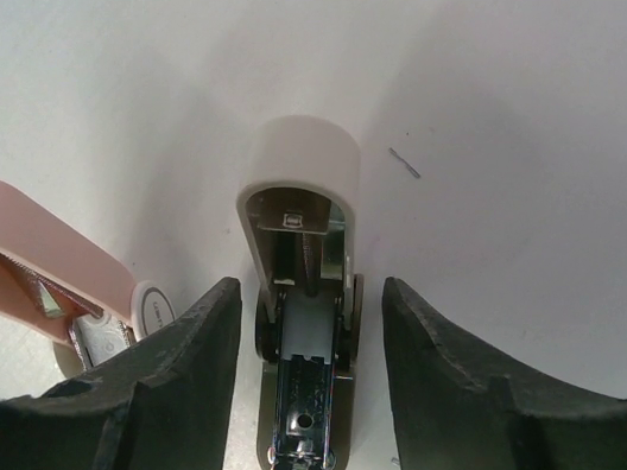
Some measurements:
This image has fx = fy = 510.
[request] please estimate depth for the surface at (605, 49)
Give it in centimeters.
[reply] 14.6
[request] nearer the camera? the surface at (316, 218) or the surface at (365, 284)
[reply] surface at (316, 218)
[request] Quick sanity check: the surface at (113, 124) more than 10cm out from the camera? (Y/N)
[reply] Y.
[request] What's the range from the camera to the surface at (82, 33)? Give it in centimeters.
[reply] 16.1
